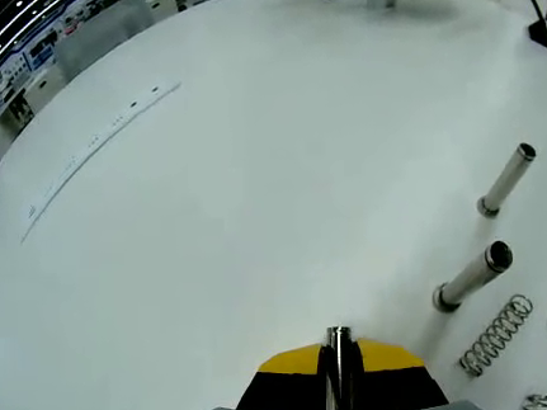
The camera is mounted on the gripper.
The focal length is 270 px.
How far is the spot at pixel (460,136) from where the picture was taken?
Depth: 17.9 centimetres.

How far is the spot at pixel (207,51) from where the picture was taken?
Depth: 36.4 centimetres.

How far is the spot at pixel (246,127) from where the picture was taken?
Depth: 22.4 centimetres.

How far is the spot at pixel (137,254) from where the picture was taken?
Depth: 17.4 centimetres.

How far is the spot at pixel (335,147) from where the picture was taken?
Depth: 19.1 centimetres.

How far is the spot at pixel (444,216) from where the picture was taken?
Depth: 14.3 centimetres.

